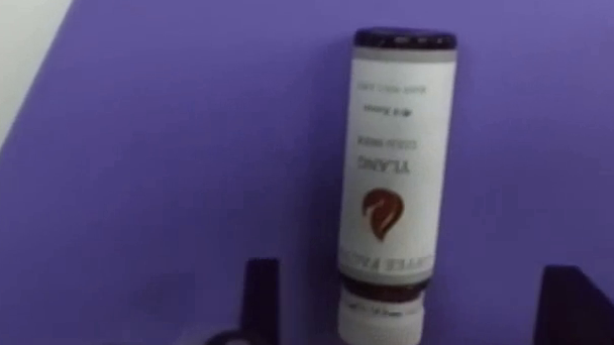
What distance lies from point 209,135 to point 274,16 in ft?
0.11

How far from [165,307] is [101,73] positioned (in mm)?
65

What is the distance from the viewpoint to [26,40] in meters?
0.18

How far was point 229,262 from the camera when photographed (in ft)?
0.65

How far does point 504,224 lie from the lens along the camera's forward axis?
200 mm

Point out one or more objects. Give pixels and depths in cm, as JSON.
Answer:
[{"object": "small white bottle", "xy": [400, 167], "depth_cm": 17.6}]

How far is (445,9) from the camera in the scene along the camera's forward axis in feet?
0.61

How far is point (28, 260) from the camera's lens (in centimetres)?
19.6

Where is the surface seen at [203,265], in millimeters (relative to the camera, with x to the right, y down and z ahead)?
(-28, 25, 198)

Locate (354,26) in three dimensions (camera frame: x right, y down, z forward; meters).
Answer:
(0.012, -0.036, 0.186)

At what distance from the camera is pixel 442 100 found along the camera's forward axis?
0.576 feet

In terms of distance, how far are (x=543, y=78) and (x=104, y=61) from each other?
110 millimetres

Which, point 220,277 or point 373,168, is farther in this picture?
point 220,277

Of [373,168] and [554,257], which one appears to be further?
[554,257]

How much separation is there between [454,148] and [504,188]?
0.68 inches

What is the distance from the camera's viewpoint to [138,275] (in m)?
0.20

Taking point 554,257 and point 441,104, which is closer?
point 441,104

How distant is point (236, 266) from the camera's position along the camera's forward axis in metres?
0.20
